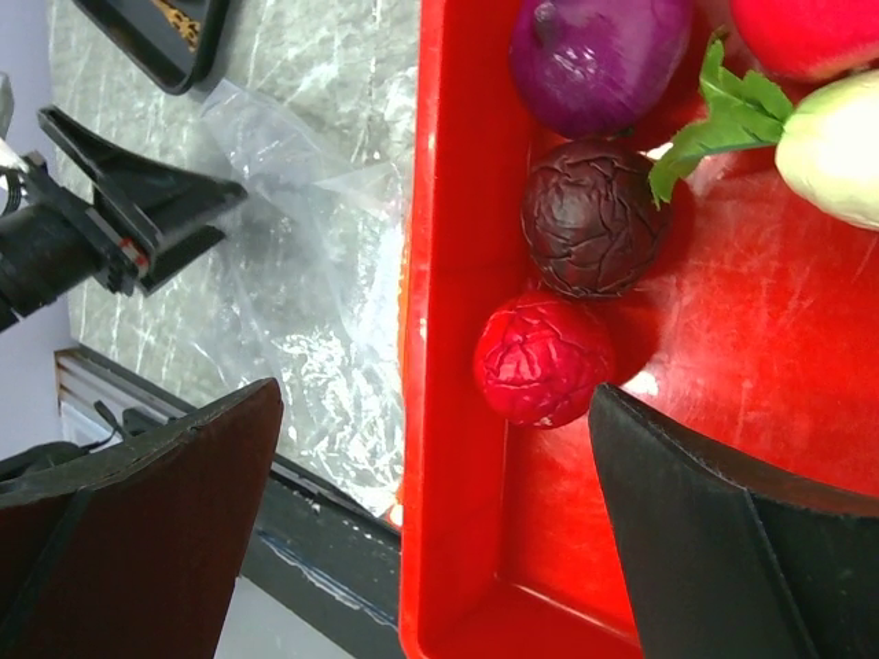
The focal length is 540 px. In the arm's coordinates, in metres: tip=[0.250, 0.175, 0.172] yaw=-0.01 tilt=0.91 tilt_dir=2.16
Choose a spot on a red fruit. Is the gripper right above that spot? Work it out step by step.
Red fruit: at (544, 353)
Going straight down, the gripper lands at: (588, 336)
Error right in the picture ≈ -0.013 m
Error up in the picture ≈ -0.006 m
Picture right, in the arm's axes = (cos(yaw), sin(yaw)) = (cos(-0.01), sin(-0.01)) = (1.000, -0.010)
Picture up, in the arm's axes = (-sin(yaw), cos(yaw)) = (0.010, 1.000)
Move = error right × picture right + error up × picture up = -0.013 × (1.000, -0.010) + (-0.006) × (0.010, 1.000) = (-0.013, -0.006) m
Target = tip + move = (0.250, 0.175) + (-0.013, -0.006) = (0.237, 0.169) m
Distance to move = √((-0.013)² + (-0.006)²) = 0.014 m
Lined up (within 0.02 m)? 0.014 < 0.02, so yes
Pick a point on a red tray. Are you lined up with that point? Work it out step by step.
Red tray: at (746, 337)
Going straight down, the gripper lands at: (588, 336)
Error right in the picture ≈ 0.055 m
Error up in the picture ≈ -0.001 m
Picture right, in the arm's axes = (cos(yaw), sin(yaw)) = (cos(-0.01), sin(-0.01)) = (1.000, -0.010)
Picture up, in the arm's axes = (-sin(yaw), cos(yaw)) = (0.010, 1.000)
Move = error right × picture right + error up × picture up = 0.055 × (1.000, -0.010) + (-0.001) × (0.010, 1.000) = (0.055, -0.002) m
Target = tip + move = (0.250, 0.175) + (0.055, -0.002) = (0.305, 0.173) m
Distance to move = √(0.055² + (-0.002)²) = 0.055 m
Lined up (within 0.02 m)? 0.055 ≥ 0.02, so no
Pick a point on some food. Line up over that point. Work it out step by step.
Food: at (594, 62)
Going straight down, the gripper lands at: (588, 336)
Error right in the picture ≈ 0.002 m
Error up in the picture ≈ 0.111 m
Picture right, in the arm's axes = (cos(yaw), sin(yaw)) = (cos(-0.01), sin(-0.01)) = (1.000, -0.010)
Picture up, in the arm's axes = (-sin(yaw), cos(yaw)) = (0.010, 1.000)
Move = error right × picture right + error up × picture up = 0.002 × (1.000, -0.010) + 0.111 × (0.010, 1.000) = (0.003, 0.111) m
Target = tip + move = (0.250, 0.175) + (0.003, 0.111) = (0.253, 0.286) m
Distance to move = √(0.003² + 0.111²) = 0.111 m
Lined up before the move (within 0.02 m)? 0.111 ≥ 0.02, so no
